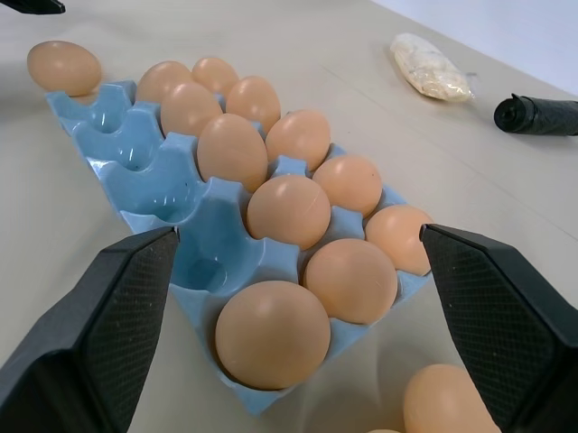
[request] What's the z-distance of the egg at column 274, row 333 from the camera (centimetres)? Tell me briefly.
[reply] About 12.7 centimeters.
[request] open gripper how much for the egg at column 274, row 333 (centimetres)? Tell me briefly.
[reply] Around 4.4 centimeters across.
